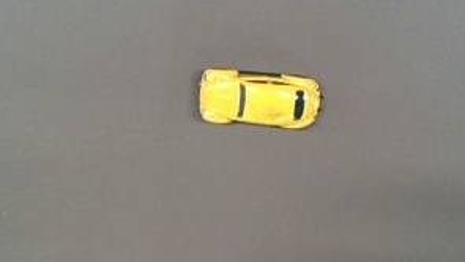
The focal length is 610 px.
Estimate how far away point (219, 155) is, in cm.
56.9
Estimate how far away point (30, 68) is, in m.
0.560
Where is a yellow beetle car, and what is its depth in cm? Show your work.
Position in the image: (251, 97)
Edge pixels: (199, 94), (320, 104)
Span in the image = √((320 − 199)² + (104 − 94)²) = 121 px
Actual span ≈ 10.5 cm
Distance from the camera = focal length × actual span ÷ span in the image = 610 × 10.5 ÷ 121 = 52.9 cm
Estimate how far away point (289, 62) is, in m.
0.548
